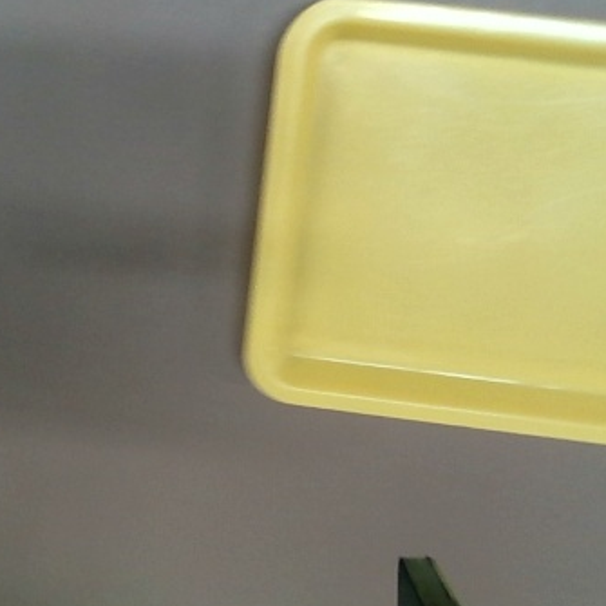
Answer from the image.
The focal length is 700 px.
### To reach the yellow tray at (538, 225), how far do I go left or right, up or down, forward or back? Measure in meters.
right 0.21 m, up 0.09 m, forward 0.30 m

